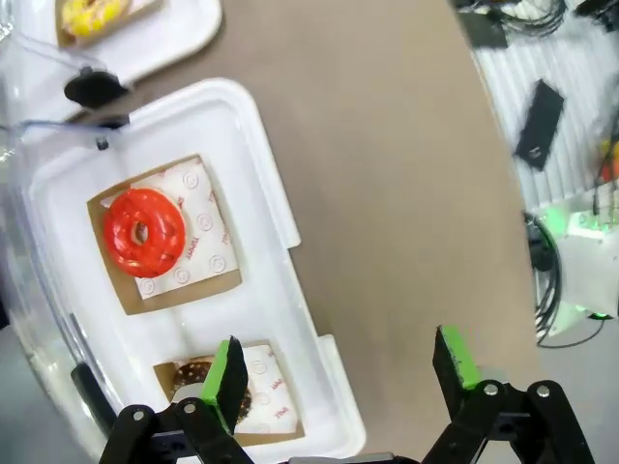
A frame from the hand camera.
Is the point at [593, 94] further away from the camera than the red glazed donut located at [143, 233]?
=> yep
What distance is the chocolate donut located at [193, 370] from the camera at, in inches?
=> 13.6 inches
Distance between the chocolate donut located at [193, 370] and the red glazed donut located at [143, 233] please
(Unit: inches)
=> 6.1 inches
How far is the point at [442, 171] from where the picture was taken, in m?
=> 0.342 meters
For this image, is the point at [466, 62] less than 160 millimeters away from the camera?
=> nope
